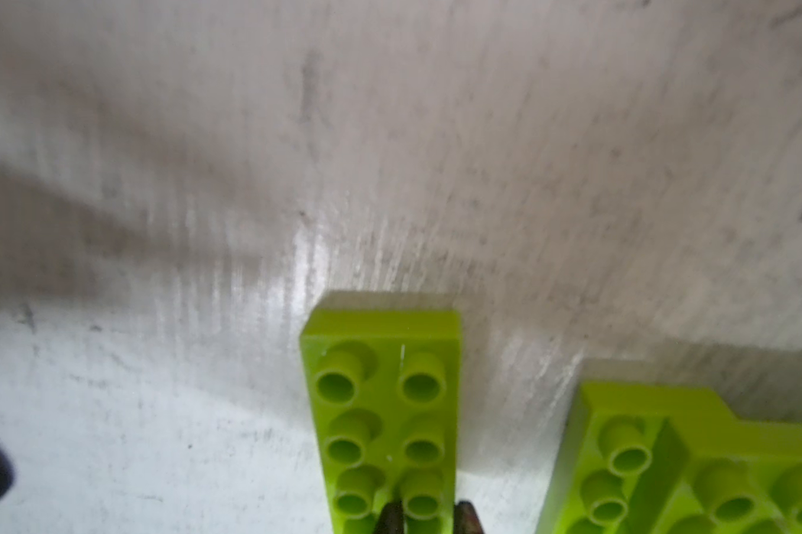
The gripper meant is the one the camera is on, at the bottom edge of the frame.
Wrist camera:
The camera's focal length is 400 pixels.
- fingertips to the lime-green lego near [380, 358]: 4.5 cm
